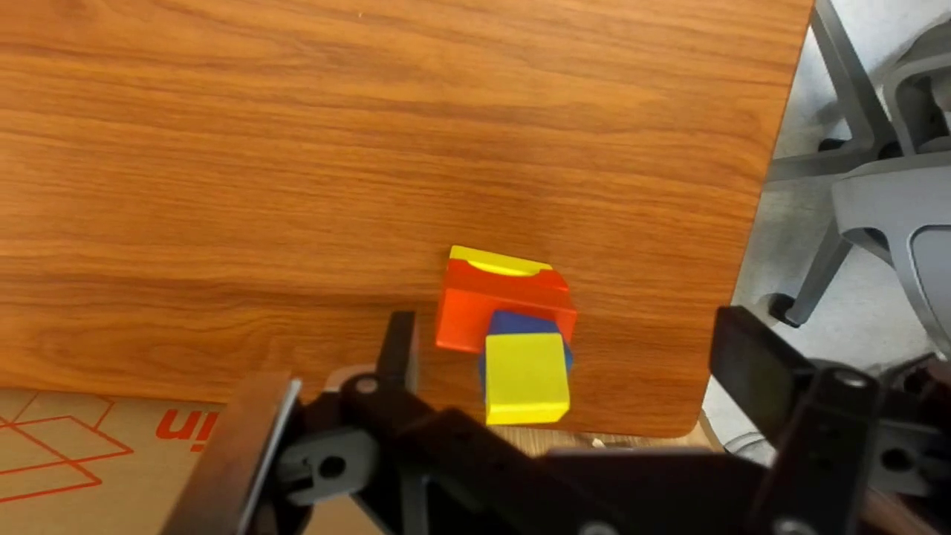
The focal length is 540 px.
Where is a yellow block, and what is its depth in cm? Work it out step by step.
Location: (526, 374)
Opposite edges: (525, 333), (528, 422)
Size in the image = sqrt((528 - 525)^2 + (422 - 333)^2) = 89 px
True size ≈ 3.7 cm
Distance from the camera = focal length * true size / size in the image = 540 * 3.7 / 89 = 22.4 cm
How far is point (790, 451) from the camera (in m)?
0.090
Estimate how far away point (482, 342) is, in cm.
24.9
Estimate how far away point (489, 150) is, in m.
0.311
